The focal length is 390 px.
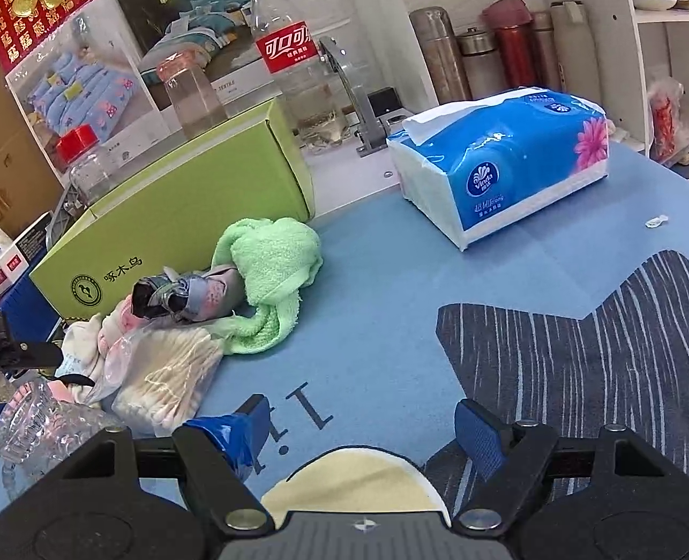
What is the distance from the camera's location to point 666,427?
10.8 cm

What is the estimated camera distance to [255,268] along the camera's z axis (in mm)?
249

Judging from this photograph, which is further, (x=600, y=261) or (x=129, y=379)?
(x=129, y=379)

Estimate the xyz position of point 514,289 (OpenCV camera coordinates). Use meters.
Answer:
(0.091, 0.004, 0.201)

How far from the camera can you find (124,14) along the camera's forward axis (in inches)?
16.52

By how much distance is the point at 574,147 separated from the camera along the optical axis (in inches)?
8.58

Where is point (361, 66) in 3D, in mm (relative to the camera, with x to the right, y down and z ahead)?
(22, -322, 540)

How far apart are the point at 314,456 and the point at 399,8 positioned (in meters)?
0.398

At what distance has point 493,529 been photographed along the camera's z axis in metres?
0.050

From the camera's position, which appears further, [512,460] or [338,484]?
[338,484]

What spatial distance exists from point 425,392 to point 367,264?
11.4 cm

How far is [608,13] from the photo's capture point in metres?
0.373

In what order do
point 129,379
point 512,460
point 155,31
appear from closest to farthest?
point 512,460 → point 129,379 → point 155,31

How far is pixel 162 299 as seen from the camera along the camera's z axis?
0.257 m

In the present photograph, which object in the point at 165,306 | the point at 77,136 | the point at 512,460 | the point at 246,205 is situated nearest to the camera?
the point at 512,460

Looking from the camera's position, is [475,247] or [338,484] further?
[475,247]

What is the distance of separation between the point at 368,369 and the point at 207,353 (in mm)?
104

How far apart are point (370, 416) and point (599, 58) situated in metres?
0.611

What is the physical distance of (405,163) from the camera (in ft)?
0.864

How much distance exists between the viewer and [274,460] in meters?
0.176

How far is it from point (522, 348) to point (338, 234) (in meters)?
0.180

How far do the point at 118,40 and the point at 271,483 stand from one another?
0.603 meters

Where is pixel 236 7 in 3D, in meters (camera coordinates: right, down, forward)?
(-0.159, -0.391, 0.459)
